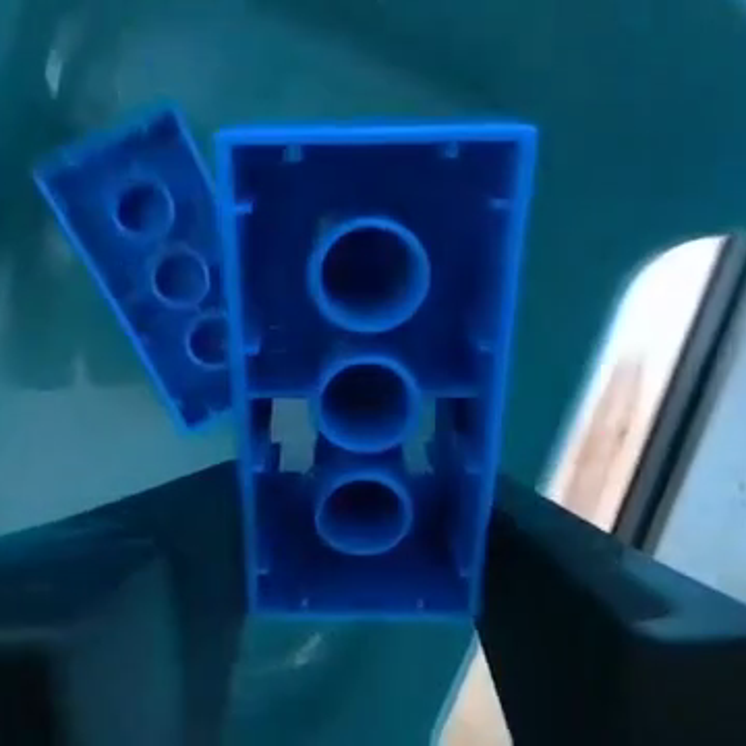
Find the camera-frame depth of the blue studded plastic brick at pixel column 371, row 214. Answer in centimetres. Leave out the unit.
7.9
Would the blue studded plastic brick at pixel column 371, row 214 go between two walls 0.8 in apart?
no
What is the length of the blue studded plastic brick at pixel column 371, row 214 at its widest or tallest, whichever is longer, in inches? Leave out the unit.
2.5
